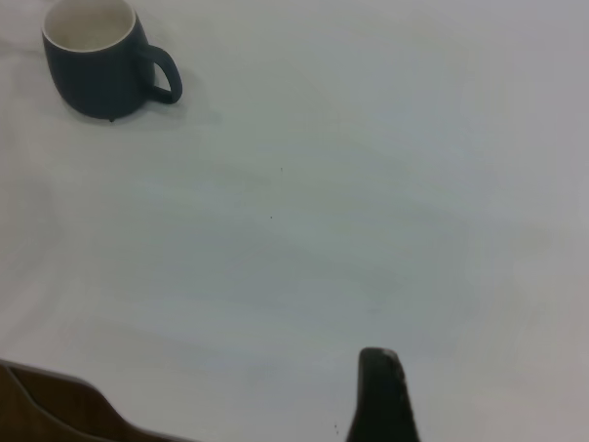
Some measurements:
Operator: Which one's nearer, the point at column 278, row 367 or the point at column 546, row 188?
Robot: the point at column 278, row 367
Operator: Can you measure the grey cup at column 98, row 61 to the point at column 1, row 308?
Robot: around 21.9 cm
Operator: what depth is the grey cup at column 98, row 61 at
Robot: around 50.4 cm
Operator: Which sits in front relative to the camera, the point at column 137, row 201 or the point at column 112, row 394?
Robot: the point at column 112, row 394
